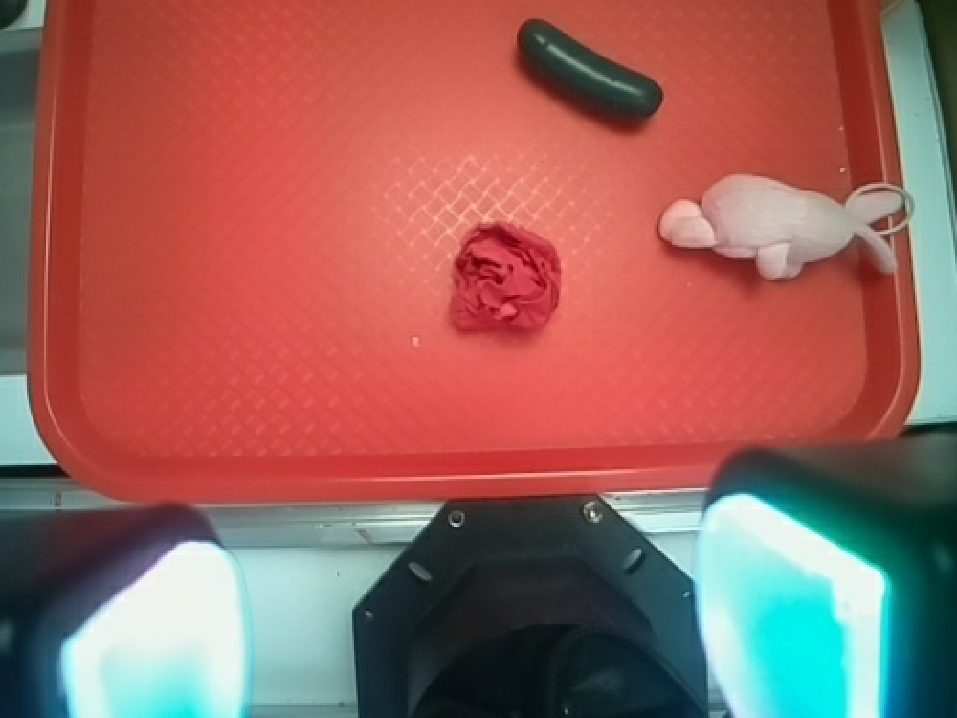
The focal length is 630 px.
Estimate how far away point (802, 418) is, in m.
0.30
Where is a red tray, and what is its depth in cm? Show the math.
Pixel: (280, 406)
Edges: (32, 194), (899, 174)
Size in the image = sqrt((899 - 32)^2 + (194 - 174)^2) = 867 px
Actual size: about 41.4 cm
Distance from the camera = focal length * actual size / size in the image = 630 * 41.4 / 867 = 30.1 cm
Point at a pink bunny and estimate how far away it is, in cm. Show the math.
Pixel: (774, 224)
Edges: (780, 279), (787, 183)
Size in the image = sqrt((787 - 780)^2 + (279 - 183)^2) = 96 px
Actual size: about 4.2 cm
Distance from the camera = focal length * actual size / size in the image = 630 * 4.2 / 96 = 27.6 cm
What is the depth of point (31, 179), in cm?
30.3
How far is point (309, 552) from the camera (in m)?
0.29
